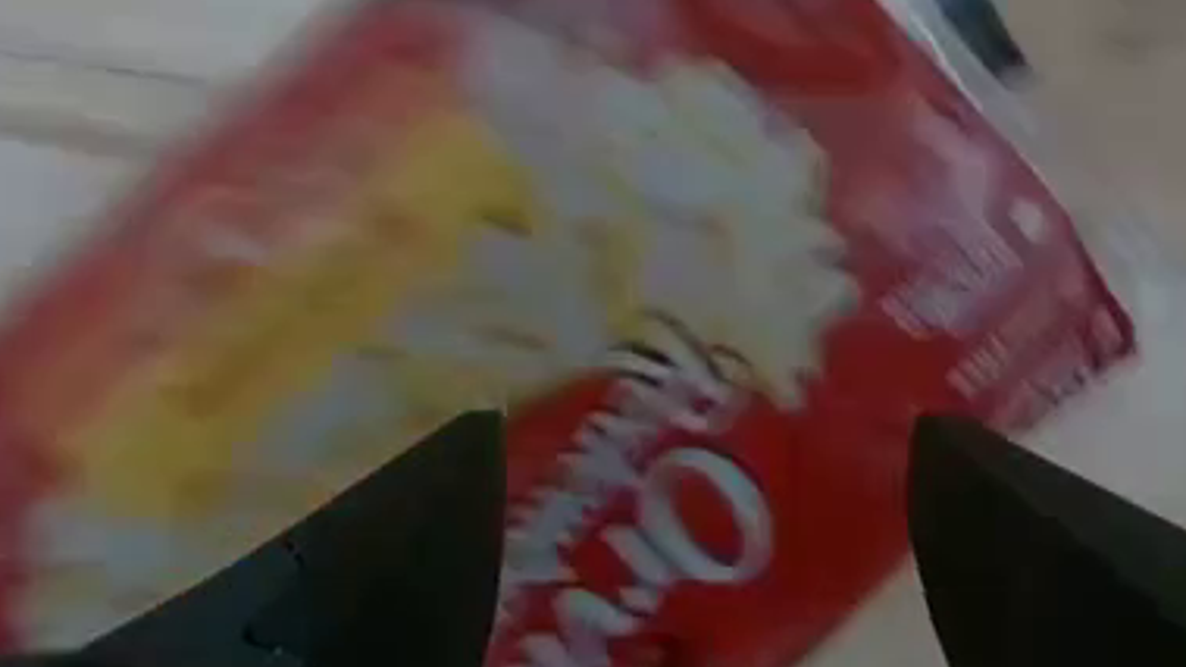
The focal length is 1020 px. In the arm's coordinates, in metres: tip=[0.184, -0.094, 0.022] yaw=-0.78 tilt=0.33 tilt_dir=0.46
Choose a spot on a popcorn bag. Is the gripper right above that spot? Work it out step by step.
Popcorn bag: pixel (624, 198)
Spot straight below the gripper: (674, 417)
Offset right in the picture ≈ -0.008 m
Offset up in the picture ≈ 0.029 m
Picture right, in the arm's axes = (cos(yaw), sin(yaw)) = (cos(-0.78), sin(-0.78)) = (0.711, -0.703)
Picture up, in the arm's axes = (-sin(yaw), cos(yaw)) = (0.703, 0.711)
Move = offset right · picture right + offset up · picture up = -0.008 · (0.711, -0.703) + 0.029 · (0.703, 0.711) = (0.015, 0.026) m
Goal = tip + move = (0.184, -0.094) + (0.015, 0.026) = (0.199, -0.068) m
Length of the move = √(0.015² + 0.026²) = 0.030 m
Lined up (within 0.02 m)? 0.030 ≥ 0.02, so no
